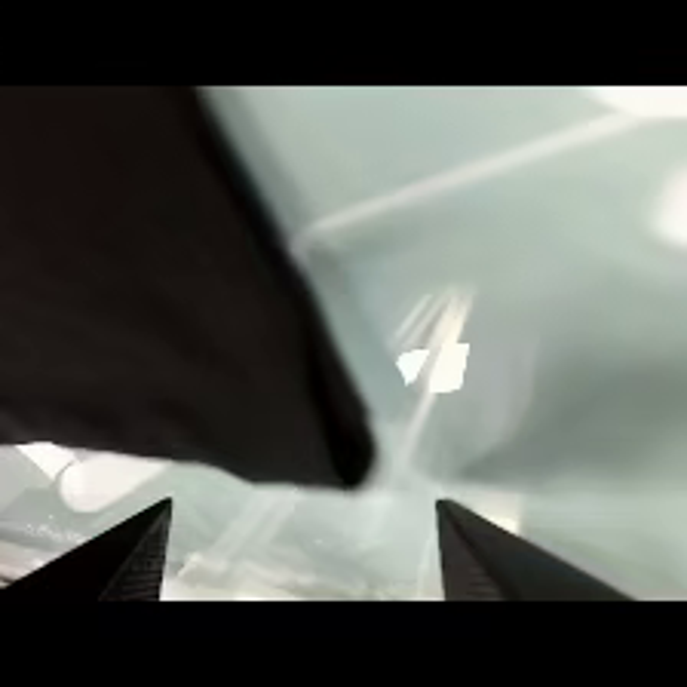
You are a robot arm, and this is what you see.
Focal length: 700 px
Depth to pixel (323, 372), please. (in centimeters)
18.4
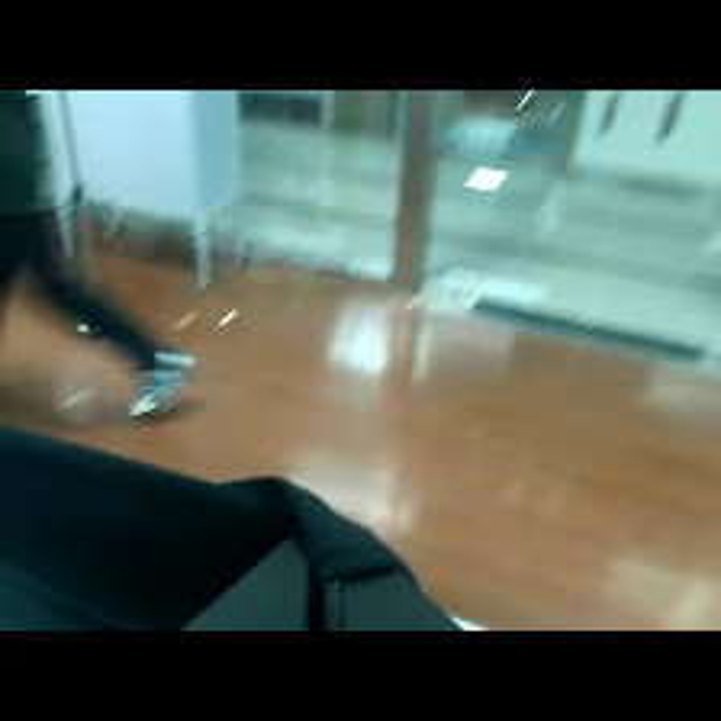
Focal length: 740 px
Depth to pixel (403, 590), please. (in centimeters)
14.9
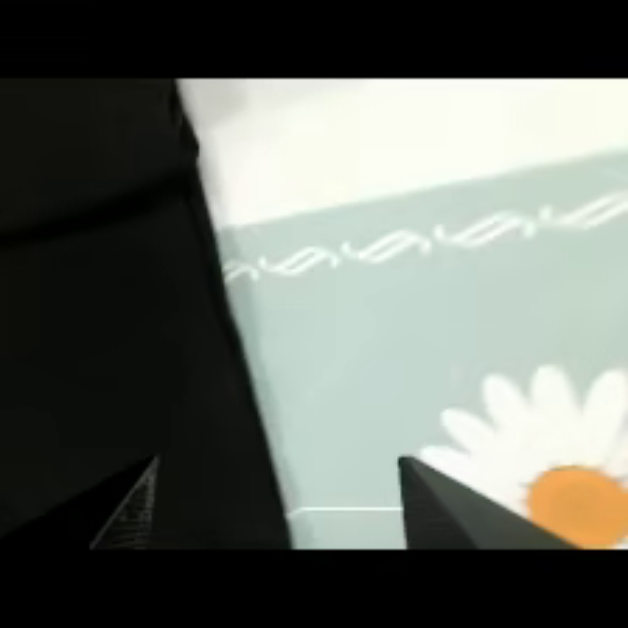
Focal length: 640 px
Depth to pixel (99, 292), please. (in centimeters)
28.8
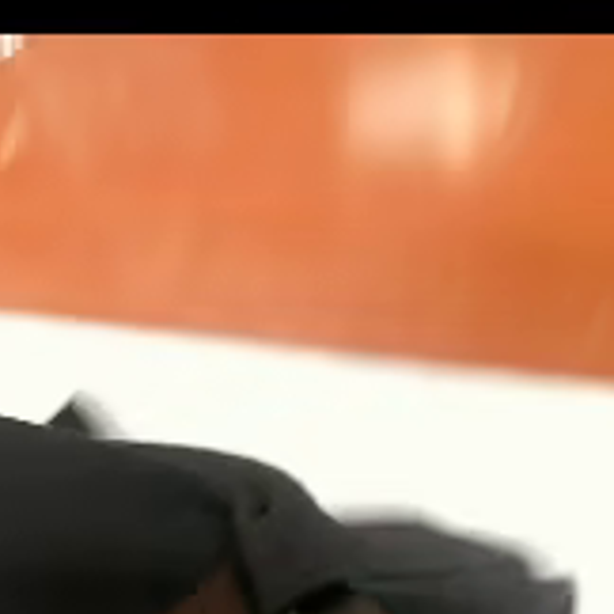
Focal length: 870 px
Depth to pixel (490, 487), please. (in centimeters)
64.6
